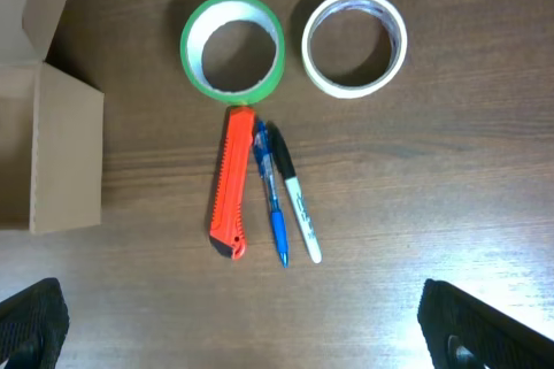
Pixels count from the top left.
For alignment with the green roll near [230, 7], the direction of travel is left.
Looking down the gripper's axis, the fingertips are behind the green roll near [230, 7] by 28.4 centimetres.
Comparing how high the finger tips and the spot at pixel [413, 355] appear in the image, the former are higher.
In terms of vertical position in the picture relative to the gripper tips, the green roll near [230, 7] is further up.
